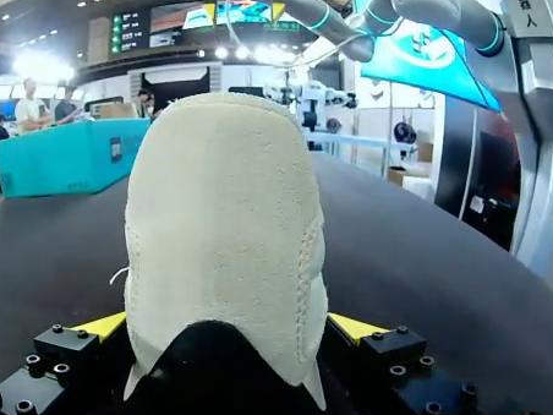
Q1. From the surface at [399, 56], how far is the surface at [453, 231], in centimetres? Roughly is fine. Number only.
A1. 133

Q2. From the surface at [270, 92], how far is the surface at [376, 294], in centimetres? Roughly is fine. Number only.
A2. 282

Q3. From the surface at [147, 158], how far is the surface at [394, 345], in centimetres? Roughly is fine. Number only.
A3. 9

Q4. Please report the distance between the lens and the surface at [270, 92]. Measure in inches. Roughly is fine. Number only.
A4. 105

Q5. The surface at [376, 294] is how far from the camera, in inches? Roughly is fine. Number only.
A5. 7

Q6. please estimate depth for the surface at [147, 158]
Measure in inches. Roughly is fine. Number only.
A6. 2

